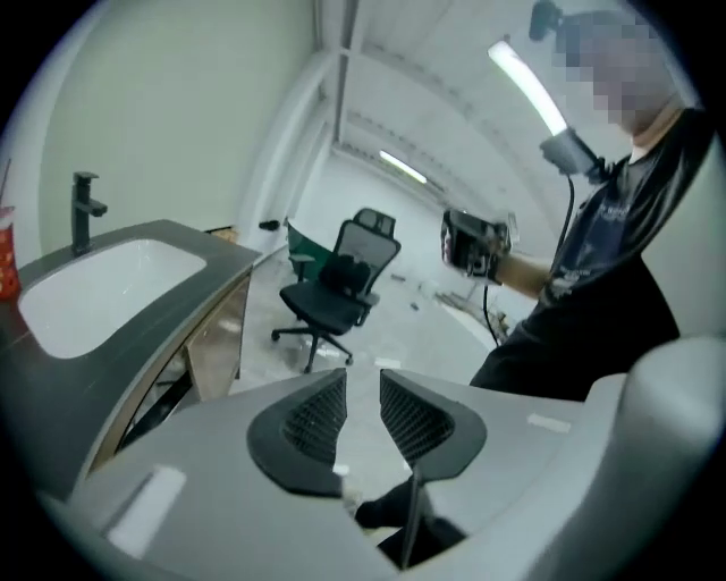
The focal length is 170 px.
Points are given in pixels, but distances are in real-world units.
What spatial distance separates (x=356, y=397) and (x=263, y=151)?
86.23 inches

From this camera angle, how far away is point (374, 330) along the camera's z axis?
207.0 cm

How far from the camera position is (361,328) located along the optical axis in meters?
1.971

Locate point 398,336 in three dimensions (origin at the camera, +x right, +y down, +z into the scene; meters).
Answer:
(0.481, 0.642, 2.206)

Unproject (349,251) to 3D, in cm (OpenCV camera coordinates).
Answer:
(-10.0, -29.5, 134.2)

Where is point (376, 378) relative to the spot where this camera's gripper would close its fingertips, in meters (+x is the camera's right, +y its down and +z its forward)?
(0.105, 0.702, 1.223)

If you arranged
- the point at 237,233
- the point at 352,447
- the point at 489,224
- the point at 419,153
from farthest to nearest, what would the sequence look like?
the point at 419,153
the point at 237,233
the point at 352,447
the point at 489,224

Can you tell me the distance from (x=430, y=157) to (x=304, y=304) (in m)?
3.840

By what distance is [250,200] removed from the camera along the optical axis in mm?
1339

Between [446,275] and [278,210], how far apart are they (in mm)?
4877

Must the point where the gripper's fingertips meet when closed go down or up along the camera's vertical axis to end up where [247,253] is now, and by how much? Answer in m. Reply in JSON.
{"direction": "up", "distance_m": 0.175}

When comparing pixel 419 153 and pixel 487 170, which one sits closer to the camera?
pixel 487 170

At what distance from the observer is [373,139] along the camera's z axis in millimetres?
2996

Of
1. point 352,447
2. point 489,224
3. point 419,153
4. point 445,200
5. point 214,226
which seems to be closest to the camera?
point 489,224

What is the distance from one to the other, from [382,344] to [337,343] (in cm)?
68.3

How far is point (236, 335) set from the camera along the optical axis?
0.581 m

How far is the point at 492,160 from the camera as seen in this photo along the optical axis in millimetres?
1939

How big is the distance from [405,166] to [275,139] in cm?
299.1

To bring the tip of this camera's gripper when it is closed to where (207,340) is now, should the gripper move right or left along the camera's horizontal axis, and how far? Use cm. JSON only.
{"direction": "left", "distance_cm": 38.1}

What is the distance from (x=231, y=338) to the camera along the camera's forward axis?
529 millimetres

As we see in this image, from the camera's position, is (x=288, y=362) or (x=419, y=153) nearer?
(x=288, y=362)

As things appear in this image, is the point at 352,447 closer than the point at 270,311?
Yes

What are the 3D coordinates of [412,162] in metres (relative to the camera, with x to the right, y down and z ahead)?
(1.114, -2.816, 3.259)

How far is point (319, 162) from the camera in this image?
3.068 metres

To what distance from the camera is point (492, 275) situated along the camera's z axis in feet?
0.828

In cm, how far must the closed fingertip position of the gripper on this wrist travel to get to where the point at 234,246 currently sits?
64.8

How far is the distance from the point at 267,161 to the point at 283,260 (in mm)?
1718
